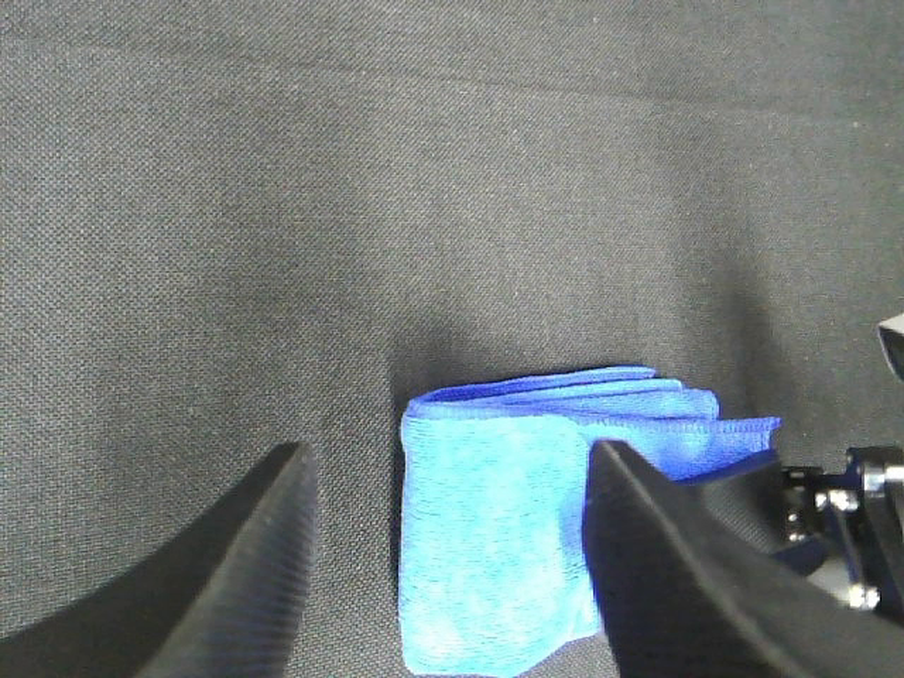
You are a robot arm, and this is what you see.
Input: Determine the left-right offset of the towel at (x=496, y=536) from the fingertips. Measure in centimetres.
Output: 2.1 cm right, approximately.
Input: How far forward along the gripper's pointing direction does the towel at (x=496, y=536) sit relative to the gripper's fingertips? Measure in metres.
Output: I'd say 0.130 m.
